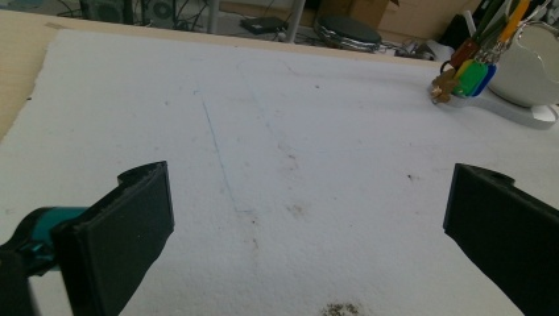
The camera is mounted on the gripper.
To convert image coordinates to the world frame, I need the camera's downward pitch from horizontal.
41°
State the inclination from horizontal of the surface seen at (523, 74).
80°
